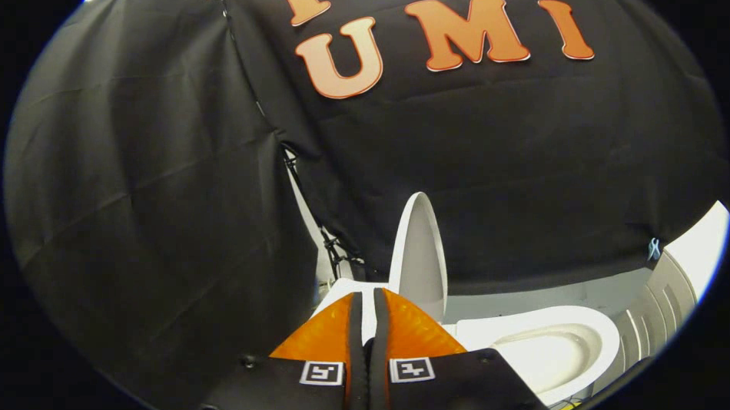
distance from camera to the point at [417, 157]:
0.98m
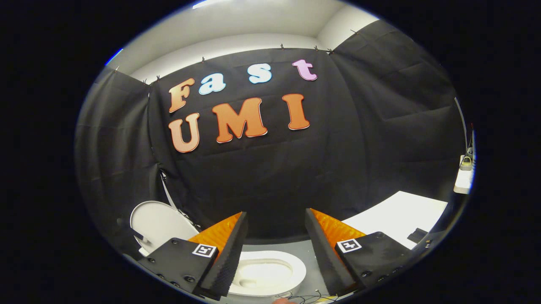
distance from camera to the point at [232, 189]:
1.07m
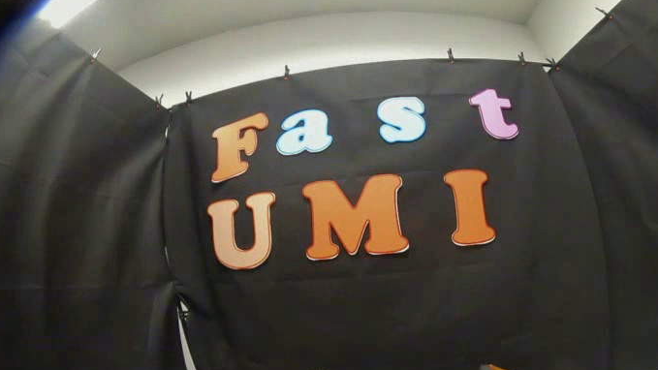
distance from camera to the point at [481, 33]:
2.04m
